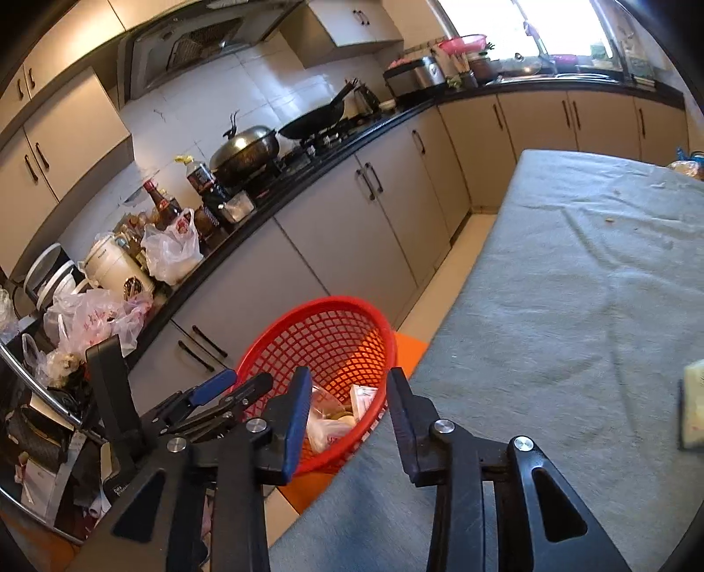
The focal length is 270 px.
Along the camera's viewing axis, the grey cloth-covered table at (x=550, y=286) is 18.6 centimetres out.
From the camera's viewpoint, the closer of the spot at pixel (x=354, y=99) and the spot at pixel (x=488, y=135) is the spot at pixel (x=488, y=135).
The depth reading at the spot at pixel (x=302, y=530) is 14.2 centimetres.
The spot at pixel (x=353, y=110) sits 140.5 centimetres from the camera.
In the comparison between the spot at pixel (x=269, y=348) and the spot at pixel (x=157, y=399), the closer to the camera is the spot at pixel (x=269, y=348).
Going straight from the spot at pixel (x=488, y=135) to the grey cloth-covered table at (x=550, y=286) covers 136.7 centimetres.
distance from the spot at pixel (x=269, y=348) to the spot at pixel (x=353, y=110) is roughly 168.3 centimetres
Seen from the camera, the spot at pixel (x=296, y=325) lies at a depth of 34.6 centimetres.
